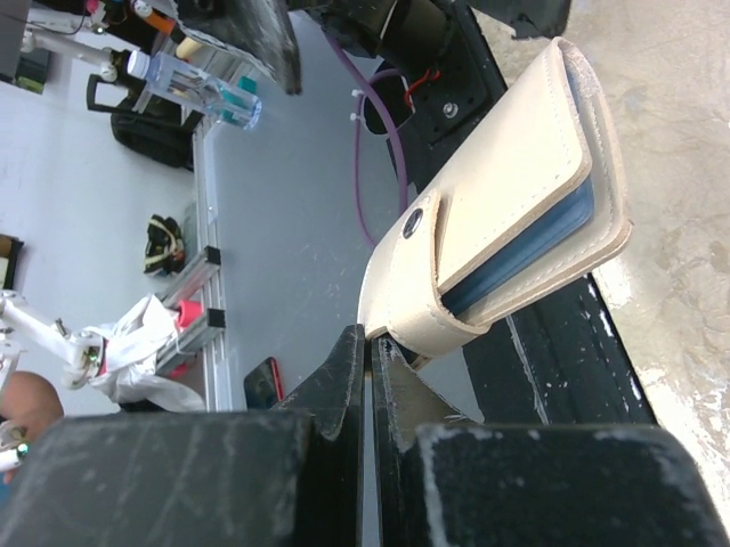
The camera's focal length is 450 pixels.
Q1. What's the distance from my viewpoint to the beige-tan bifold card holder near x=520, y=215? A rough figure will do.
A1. 9 cm

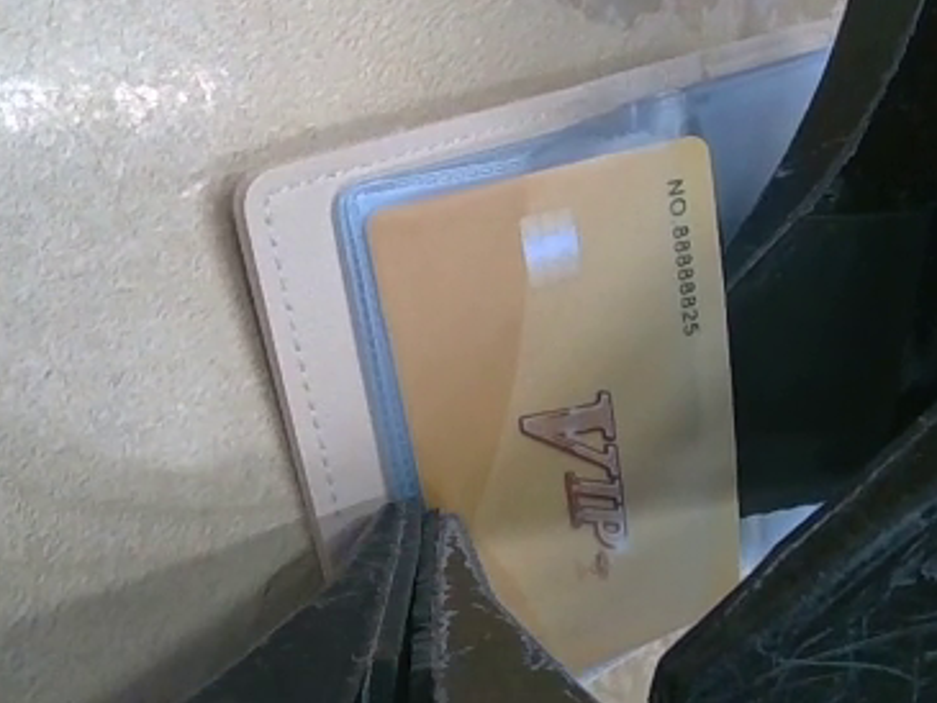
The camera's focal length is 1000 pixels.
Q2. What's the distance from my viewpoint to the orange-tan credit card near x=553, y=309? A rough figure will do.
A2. 15 cm

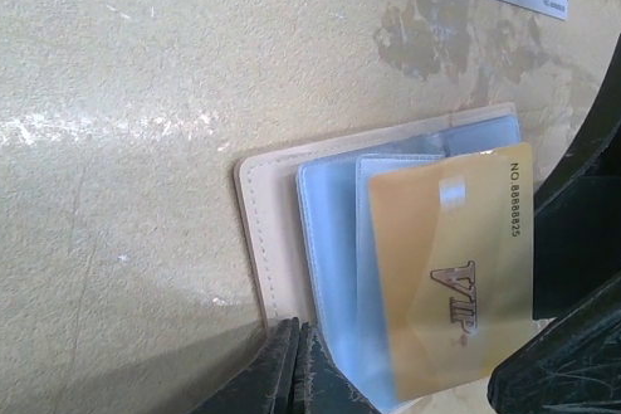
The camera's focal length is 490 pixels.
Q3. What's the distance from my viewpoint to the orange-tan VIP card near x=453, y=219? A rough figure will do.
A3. 15 cm

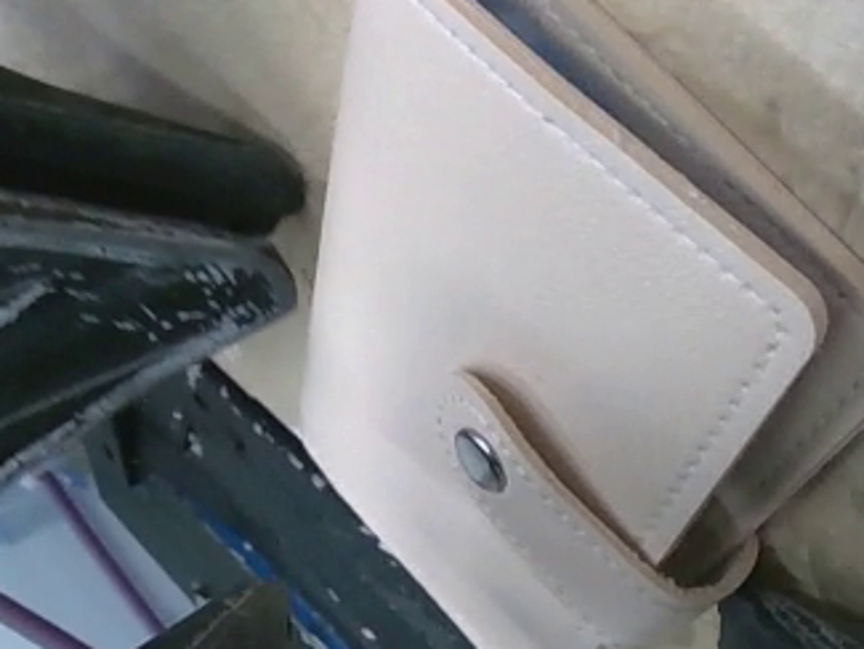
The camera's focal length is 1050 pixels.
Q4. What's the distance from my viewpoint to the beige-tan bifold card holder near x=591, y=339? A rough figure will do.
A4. 12 cm

